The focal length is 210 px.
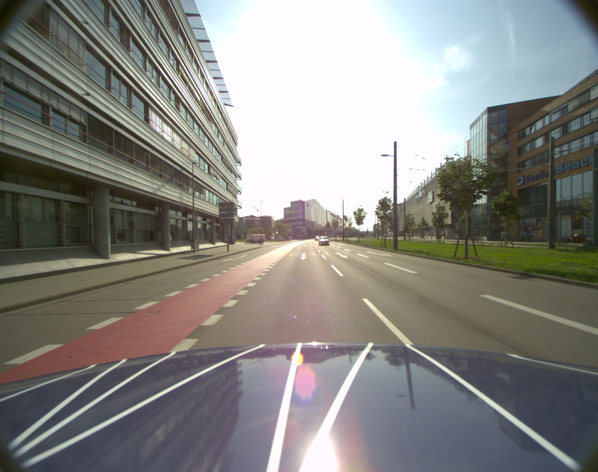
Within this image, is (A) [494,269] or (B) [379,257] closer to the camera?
(A) [494,269]

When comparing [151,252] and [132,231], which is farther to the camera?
[151,252]

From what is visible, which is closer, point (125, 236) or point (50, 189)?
point (50, 189)

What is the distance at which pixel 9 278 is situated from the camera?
7117mm

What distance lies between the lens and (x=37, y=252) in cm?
856

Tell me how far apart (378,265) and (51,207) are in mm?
15617

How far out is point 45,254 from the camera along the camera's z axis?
8.79 m

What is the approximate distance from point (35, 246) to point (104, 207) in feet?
10.2

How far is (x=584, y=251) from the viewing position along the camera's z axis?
1552 cm

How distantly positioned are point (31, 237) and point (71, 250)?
147cm

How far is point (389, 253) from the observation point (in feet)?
54.3

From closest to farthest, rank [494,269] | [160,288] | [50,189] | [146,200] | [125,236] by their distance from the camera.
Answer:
[160,288]
[494,269]
[50,189]
[125,236]
[146,200]

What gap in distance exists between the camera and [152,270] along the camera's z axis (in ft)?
35.4

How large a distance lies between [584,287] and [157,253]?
67.6ft

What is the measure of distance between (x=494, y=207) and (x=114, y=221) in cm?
3354

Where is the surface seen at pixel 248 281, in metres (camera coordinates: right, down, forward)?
(-2.06, 1.70, 8.31)

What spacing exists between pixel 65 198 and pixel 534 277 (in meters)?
18.7

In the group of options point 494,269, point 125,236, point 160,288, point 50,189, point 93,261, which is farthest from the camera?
point 125,236

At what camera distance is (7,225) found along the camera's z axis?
25.6 ft

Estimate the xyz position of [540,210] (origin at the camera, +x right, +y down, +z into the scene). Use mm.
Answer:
(43020, -4970, 37559)

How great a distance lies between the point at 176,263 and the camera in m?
13.5

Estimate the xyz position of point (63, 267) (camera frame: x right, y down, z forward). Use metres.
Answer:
(-10.13, 1.24, 8.99)

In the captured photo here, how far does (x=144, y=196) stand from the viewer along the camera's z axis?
13.8 meters
